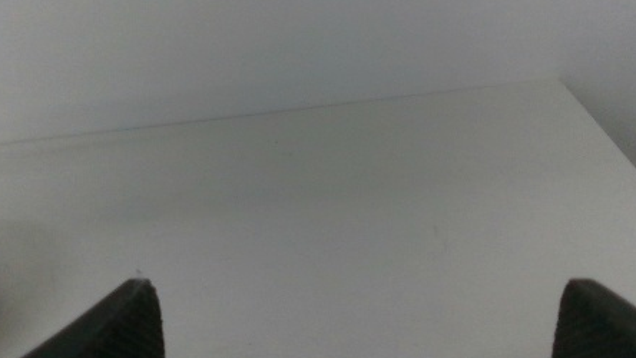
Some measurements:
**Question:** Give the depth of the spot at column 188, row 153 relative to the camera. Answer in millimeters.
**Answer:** Depth: 596 mm.

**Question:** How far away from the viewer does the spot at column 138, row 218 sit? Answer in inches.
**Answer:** Approximately 19.9 in.

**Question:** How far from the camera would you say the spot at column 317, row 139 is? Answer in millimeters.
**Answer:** Around 589 mm.

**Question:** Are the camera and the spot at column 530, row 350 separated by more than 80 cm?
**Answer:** no

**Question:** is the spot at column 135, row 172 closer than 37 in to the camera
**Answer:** yes

